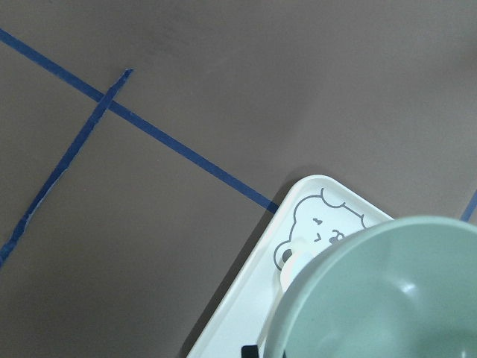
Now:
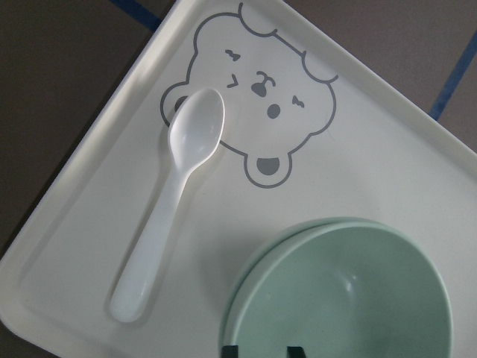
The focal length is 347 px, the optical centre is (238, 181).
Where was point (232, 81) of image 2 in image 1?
[317, 237]
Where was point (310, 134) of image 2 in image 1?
hidden
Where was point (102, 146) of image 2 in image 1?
[240, 284]
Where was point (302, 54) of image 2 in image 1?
[361, 216]
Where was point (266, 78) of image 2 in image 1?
[338, 234]
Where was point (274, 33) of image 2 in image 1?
[343, 205]
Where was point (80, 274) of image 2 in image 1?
out of view
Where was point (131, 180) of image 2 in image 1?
[256, 303]
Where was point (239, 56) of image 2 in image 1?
[321, 221]
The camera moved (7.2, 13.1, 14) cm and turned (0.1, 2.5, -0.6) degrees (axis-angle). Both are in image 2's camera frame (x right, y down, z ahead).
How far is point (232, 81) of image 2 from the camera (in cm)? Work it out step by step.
Same point in image 1: (317, 237)
Lens distortion: small
Corrected for the turn = (317, 237) rotated by (-0.1, -2.5, 0.6) degrees = (301, 238)
Shift in y = 238 - 81 = 157 px
Pixels from centre = 238 - 181 = 57 px
Depth = (focal length * move down - pixels from centre * move ahead) / shift = (347 * 13.1 - 57 * 14) / 157 = (4545.7 - 798) / 157 = 3747.7 / 157 = 23.9 cm
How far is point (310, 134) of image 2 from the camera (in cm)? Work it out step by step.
Same point in image 1: hidden, so can't triangulate
Estimated depth: about 24.8 cm
